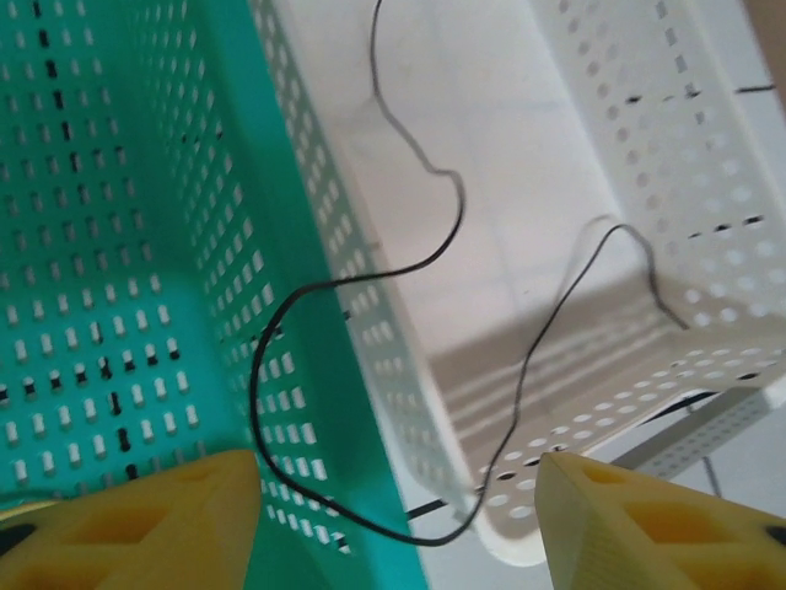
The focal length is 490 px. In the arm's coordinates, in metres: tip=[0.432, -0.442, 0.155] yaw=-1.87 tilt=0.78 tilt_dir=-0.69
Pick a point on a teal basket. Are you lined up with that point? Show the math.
Teal basket: at (147, 184)
Spot straight below the gripper: (350, 460)
Offset right in the image ≈ -0.070 m
Offset up in the image ≈ 0.112 m
Image right, in the arm's axes = (cos(yaw), sin(yaw)) = (cos(-1.87), sin(-1.87)) = (-0.295, -0.956)
Image up, in the arm's axes = (-sin(yaw), cos(yaw)) = (0.956, -0.295)
Move = offset right × image right + offset up × image up = -0.070 × (-0.295, -0.956) + 0.112 × (0.956, -0.295) = (0.128, 0.034) m
Goal = tip + move = (0.432, -0.442) + (0.128, 0.034) = (0.560, -0.408) m
Length of the move = √(0.128² + 0.034²) = 0.132 m
Lined up (within 0.02 m)? 0.132 ≥ 0.02, so no
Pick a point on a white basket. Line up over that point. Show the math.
White basket: at (689, 184)
Spot straight below the gripper: (350, 460)
Offset right in the image ≈ 0.205 m
Offset up in the image ≈ 0.136 m
Image right, in the arm's axes = (cos(yaw), sin(yaw)) = (cos(-1.87), sin(-1.87)) = (-0.295, -0.956)
Image up, in the arm's axes = (-sin(yaw), cos(yaw)) = (0.956, -0.295)
Move = offset right × image right + offset up × image up = 0.205 × (-0.295, -0.956) + 0.136 × (0.956, -0.295) = (0.070, -0.236) m
Goal = tip + move = (0.432, -0.442) + (0.070, -0.236) = (0.502, -0.678) m
Length of the move = √(0.070² + (-0.236)²) = 0.246 m
Lined up to begin with (within 0.02 m)? 0.246 ≥ 0.02, so no
